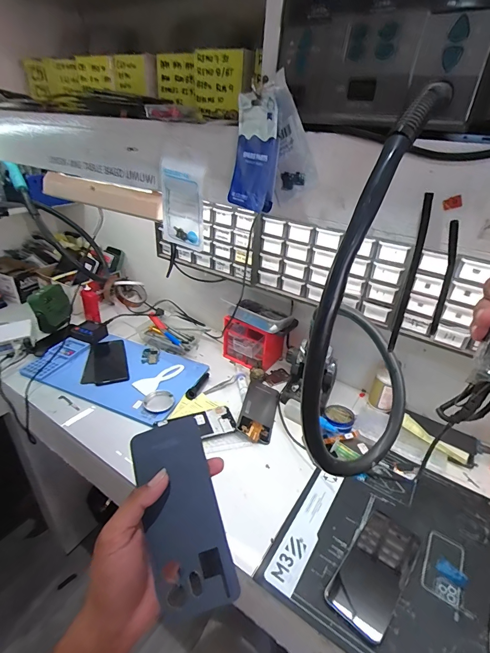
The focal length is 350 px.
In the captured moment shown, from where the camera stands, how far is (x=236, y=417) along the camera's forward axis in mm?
722

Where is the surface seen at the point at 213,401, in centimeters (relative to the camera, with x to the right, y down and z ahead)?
(-6.9, 16.4, 76.2)

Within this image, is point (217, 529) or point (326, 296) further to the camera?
point (217, 529)

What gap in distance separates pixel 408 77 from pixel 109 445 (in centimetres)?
146.2

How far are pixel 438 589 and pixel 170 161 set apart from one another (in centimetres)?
70.0

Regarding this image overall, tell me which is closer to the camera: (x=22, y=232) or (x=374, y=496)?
(x=374, y=496)

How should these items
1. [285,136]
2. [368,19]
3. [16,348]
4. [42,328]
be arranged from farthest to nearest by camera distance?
[42,328], [16,348], [285,136], [368,19]

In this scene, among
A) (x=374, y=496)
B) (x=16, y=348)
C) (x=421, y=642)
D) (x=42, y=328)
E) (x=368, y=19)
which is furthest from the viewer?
(x=42, y=328)

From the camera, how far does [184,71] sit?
0.578 metres

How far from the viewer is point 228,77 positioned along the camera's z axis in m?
0.524

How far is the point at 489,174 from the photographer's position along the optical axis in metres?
0.310

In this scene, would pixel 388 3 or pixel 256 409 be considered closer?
pixel 388 3

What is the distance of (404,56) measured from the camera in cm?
30.0

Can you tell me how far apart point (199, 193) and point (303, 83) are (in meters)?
0.193

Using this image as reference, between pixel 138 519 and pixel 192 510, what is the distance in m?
0.050

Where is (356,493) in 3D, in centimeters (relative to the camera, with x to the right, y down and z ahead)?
(18.9, 28.3, 58.8)

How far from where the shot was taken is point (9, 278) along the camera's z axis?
1038 mm

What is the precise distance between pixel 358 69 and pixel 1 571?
4.941 ft

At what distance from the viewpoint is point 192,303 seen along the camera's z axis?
3.634 ft

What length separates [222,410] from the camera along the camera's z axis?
0.733 meters

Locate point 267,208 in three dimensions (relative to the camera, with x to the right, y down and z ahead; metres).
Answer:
(0.026, -0.137, 0.407)

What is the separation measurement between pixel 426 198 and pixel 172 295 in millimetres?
845

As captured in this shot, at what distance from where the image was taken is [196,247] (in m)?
0.546
